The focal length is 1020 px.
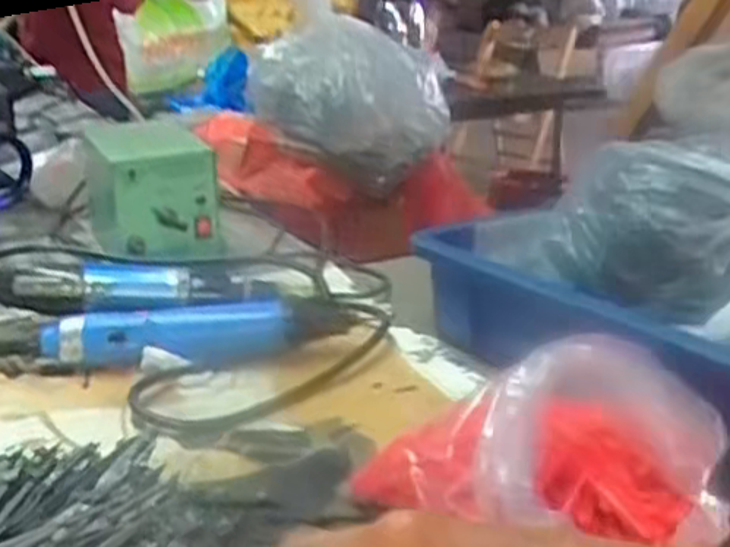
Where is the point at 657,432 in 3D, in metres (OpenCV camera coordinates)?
(0.138, 0.075, 0.486)

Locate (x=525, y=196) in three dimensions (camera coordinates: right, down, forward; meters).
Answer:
(0.463, -0.221, 2.945)

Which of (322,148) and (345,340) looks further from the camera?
(322,148)

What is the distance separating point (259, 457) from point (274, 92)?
0.565 metres

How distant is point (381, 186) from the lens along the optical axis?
3.503 feet

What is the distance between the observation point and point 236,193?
1001mm

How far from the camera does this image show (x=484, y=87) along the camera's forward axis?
2.496 metres

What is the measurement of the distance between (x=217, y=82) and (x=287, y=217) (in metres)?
0.235

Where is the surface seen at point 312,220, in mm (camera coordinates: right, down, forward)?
(-54, -55, 1046)

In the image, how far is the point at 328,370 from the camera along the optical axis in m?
0.684

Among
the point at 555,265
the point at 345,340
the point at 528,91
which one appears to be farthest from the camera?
the point at 528,91

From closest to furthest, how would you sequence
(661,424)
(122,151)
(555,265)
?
1. (661,424)
2. (555,265)
3. (122,151)

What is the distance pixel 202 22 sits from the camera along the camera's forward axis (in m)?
1.245

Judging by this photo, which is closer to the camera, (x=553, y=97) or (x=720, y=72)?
(x=720, y=72)

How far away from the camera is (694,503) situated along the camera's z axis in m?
0.457

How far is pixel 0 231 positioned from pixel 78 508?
1.848ft

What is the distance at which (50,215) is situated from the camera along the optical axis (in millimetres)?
996

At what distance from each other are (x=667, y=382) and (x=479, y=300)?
0.656ft

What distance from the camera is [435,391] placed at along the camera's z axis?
642mm

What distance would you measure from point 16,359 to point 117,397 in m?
0.090

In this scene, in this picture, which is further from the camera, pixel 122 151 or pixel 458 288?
pixel 122 151

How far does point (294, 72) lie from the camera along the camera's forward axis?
3.392 ft

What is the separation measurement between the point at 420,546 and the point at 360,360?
1.273 feet
